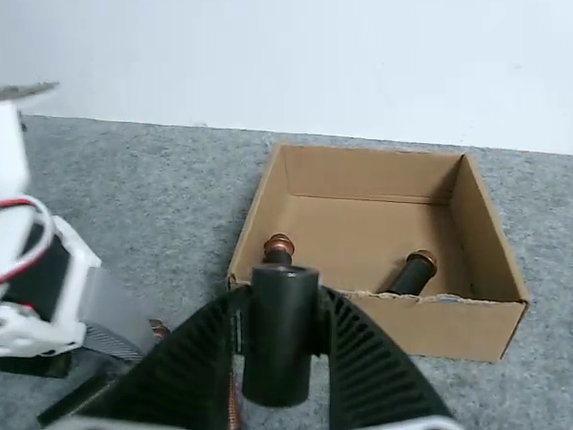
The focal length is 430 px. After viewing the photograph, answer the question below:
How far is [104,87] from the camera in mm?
494

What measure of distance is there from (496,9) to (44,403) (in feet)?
1.450

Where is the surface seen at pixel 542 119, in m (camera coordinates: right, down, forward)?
(0.256, -0.096, 0.423)

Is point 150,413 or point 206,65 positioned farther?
point 206,65

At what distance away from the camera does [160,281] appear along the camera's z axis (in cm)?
29.7

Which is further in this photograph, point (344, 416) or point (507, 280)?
point (507, 280)

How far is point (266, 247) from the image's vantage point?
0.981ft

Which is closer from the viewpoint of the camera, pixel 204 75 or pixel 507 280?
pixel 507 280

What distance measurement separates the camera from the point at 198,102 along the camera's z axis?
48.3cm

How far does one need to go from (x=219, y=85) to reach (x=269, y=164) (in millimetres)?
189

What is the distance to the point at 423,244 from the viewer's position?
32.2 cm

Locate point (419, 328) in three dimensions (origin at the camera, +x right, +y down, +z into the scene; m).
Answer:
(0.072, 0.061, 0.228)

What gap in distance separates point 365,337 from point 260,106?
0.401 m

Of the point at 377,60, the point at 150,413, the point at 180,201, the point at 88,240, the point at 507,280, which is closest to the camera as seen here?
the point at 150,413

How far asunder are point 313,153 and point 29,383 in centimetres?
24.0

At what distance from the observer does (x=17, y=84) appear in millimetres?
513

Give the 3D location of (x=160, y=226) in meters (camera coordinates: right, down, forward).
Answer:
(-0.100, 0.009, 0.348)

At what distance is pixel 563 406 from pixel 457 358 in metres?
0.056

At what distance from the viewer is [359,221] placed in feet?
1.134

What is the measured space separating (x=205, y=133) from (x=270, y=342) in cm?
39.5

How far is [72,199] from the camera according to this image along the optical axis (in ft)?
1.257

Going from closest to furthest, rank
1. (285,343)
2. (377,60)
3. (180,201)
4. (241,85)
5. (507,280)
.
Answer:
(285,343) < (507,280) < (180,201) < (377,60) < (241,85)

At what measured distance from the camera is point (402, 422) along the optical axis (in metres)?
0.073
